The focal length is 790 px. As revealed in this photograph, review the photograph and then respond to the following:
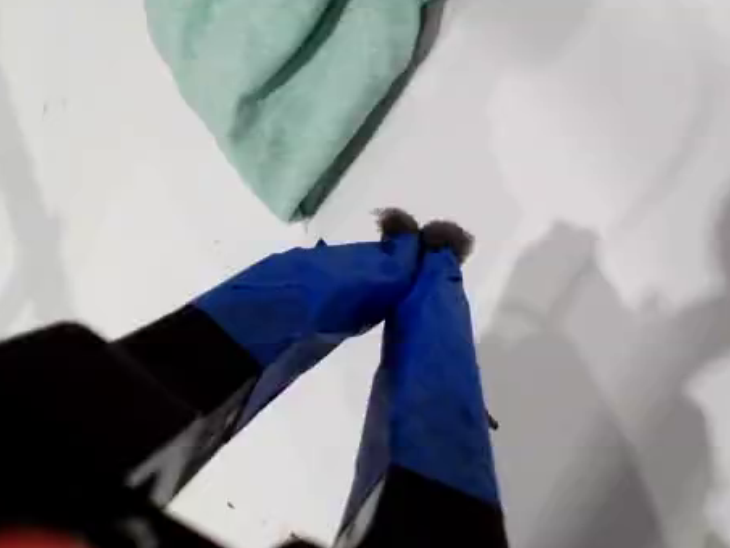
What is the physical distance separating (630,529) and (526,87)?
0.150 m

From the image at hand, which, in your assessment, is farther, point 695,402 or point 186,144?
point 186,144

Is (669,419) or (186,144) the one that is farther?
(186,144)

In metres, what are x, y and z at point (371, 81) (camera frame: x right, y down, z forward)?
(0.003, -0.074, 0.307)

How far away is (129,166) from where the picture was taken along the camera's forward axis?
0.405m

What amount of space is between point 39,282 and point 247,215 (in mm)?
148

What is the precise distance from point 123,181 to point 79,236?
3.9 cm

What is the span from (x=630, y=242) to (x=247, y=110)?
0.570 ft

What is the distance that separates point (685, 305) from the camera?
0.235 m

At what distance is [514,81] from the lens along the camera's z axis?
0.279m

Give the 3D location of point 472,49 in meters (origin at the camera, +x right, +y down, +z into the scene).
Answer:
(0.040, -0.083, 0.291)

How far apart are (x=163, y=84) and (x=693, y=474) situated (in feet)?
0.990

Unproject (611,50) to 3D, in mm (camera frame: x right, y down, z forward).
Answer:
(81, -74, 260)

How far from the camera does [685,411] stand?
231 millimetres

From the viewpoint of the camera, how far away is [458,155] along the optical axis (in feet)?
0.945

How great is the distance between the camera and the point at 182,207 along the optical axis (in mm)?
375

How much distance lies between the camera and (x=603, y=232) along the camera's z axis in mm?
252

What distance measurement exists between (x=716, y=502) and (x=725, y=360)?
0.041 meters

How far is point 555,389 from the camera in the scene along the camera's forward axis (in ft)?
0.835

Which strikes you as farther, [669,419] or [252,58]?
[252,58]

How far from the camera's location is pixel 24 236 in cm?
44.5
